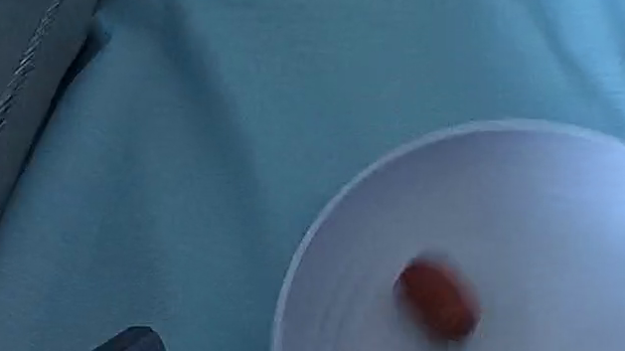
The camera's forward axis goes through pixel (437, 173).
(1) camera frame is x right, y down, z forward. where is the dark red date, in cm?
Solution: (0.8, 5.0, 25.5)
